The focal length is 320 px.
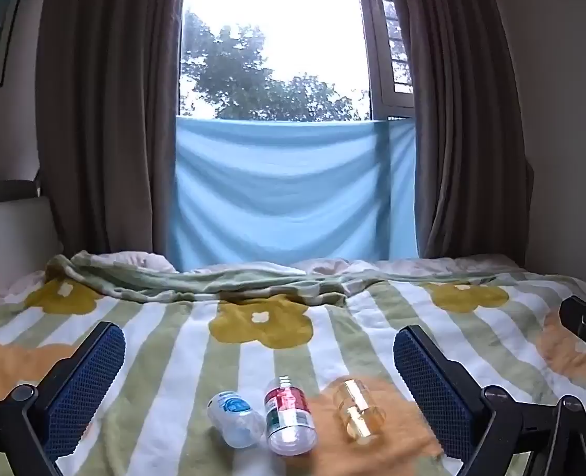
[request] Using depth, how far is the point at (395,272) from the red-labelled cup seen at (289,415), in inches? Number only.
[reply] 30.5
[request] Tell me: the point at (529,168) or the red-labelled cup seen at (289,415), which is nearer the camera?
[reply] red-labelled cup seen at (289,415)
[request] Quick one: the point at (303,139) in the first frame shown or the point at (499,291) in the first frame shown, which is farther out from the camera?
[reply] point at (303,139) in the first frame shown
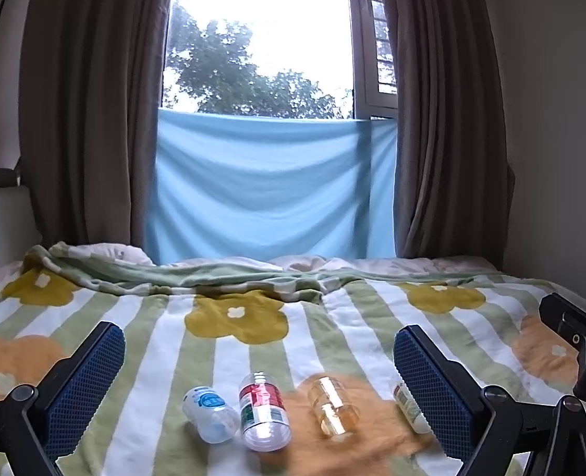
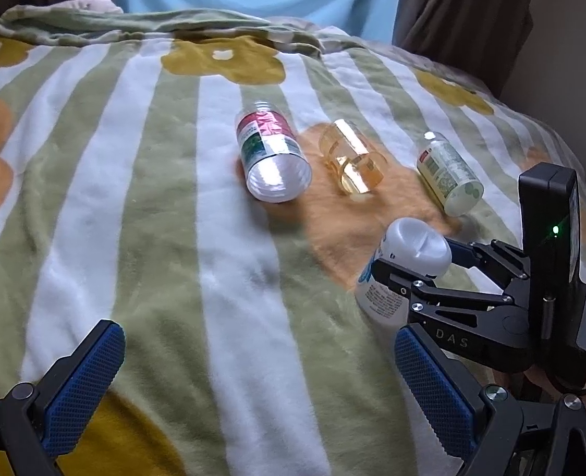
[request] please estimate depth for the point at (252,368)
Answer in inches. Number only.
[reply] 8.0
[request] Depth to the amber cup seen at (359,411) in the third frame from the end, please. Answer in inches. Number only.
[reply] 16.2
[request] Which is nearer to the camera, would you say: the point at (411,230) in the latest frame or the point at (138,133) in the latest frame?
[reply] point at (411,230) in the latest frame
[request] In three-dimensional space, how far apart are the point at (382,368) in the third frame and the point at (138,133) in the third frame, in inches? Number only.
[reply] 14.6
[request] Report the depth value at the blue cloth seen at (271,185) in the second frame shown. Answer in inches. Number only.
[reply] 51.0
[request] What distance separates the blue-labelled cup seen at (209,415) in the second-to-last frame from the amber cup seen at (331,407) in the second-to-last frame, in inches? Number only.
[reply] 6.9
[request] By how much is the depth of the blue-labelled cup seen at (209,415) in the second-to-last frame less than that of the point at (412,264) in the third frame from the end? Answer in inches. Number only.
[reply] 29.8
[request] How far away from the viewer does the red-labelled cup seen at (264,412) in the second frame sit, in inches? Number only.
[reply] 14.6
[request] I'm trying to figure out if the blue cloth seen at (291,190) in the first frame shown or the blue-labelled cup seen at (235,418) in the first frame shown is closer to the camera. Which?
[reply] blue-labelled cup
